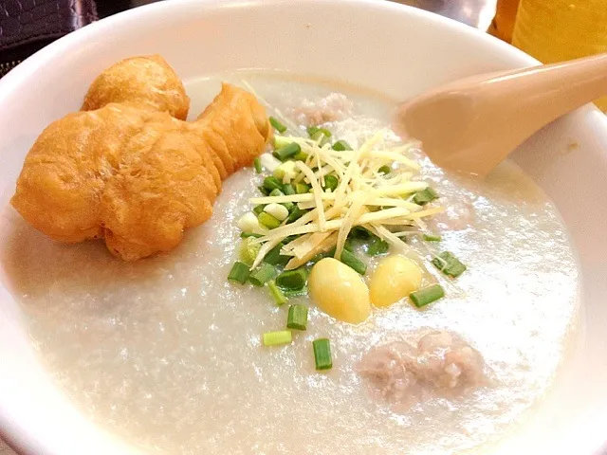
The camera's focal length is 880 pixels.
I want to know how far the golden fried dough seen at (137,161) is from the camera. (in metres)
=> roughly 0.235 metres
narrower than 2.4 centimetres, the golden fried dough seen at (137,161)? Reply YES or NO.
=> NO
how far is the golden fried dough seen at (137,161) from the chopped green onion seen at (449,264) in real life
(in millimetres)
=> roughly 92 millimetres
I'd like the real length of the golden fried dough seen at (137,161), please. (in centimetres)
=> roughly 7.2 centimetres
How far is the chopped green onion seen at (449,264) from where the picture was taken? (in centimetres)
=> roughly 25.1 centimetres
